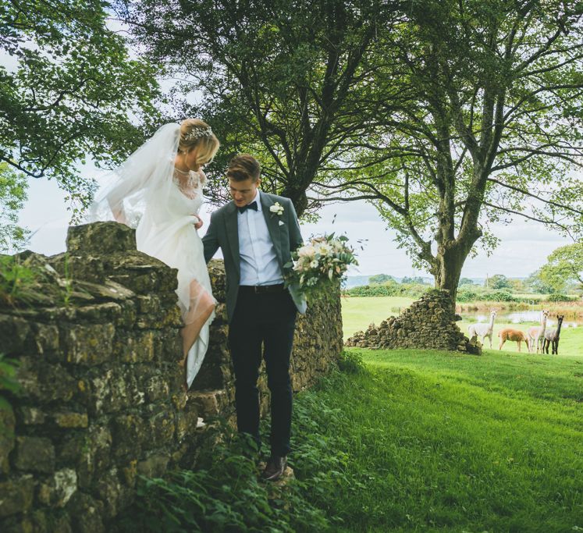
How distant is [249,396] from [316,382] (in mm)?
3875

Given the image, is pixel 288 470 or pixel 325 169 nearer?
pixel 288 470

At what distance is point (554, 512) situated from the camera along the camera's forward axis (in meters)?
4.45

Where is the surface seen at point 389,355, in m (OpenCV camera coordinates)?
(3.26, 2.95, 16.69)

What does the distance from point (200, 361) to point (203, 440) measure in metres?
0.56

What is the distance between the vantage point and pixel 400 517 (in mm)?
4090

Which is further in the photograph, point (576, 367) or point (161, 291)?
point (576, 367)

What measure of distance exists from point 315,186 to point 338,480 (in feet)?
50.9

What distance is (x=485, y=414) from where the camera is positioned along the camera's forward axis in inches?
308

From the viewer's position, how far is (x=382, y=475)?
15.8ft

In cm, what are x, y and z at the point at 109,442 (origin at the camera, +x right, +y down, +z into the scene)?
(-95, 92, 261)

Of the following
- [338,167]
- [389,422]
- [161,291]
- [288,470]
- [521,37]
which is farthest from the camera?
[338,167]

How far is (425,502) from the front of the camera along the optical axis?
14.4 feet

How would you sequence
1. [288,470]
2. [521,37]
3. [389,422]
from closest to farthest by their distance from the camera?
[288,470] → [389,422] → [521,37]

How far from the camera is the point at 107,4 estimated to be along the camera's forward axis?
10867 millimetres

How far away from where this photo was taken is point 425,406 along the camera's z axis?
768 cm

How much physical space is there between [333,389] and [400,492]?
124 inches

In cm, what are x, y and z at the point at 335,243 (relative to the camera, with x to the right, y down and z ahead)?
(34, -17, 387)

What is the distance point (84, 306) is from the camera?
254 centimetres

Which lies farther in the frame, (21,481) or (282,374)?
(282,374)

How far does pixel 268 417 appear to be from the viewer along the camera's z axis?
514cm

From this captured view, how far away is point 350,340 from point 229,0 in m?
14.6

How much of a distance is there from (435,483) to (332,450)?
1.02 metres
